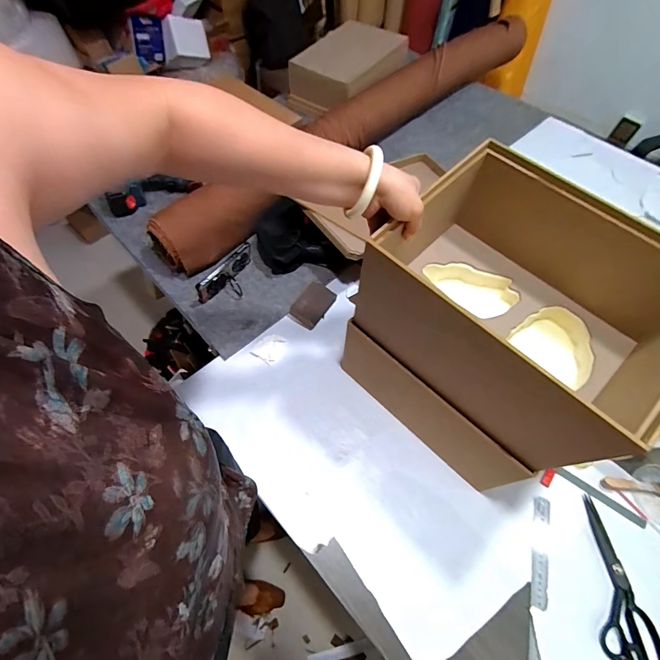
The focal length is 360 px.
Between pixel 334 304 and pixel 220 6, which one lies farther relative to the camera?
pixel 220 6

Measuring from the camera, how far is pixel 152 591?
179mm

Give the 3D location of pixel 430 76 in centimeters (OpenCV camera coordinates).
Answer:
(27.9, -71.1, 108.9)

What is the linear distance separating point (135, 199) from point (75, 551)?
935 mm

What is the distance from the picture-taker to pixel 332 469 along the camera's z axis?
65.5 cm

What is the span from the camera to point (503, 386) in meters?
0.492

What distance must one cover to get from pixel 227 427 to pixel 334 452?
214 millimetres

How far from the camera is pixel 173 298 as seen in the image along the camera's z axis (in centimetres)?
79.6

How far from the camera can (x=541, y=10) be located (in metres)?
1.589

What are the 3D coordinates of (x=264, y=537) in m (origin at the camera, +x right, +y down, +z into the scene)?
(-0.213, 0.670, 1.084)

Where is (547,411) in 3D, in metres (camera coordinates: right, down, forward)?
(0.264, 0.104, 0.449)

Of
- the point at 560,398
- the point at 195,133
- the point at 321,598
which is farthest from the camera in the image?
the point at 321,598

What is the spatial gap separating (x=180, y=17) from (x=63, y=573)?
66.66 inches

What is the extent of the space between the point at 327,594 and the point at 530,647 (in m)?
0.725

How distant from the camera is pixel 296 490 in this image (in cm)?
63.2

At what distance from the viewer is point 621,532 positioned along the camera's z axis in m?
0.601

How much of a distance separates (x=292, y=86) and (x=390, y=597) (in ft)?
4.267

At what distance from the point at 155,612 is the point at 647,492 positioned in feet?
2.590

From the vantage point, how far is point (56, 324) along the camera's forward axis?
0.156 metres

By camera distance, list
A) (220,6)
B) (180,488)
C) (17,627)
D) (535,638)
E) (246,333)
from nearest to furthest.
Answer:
(17,627)
(180,488)
(535,638)
(246,333)
(220,6)

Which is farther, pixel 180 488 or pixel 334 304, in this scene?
pixel 334 304

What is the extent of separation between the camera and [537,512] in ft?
2.031
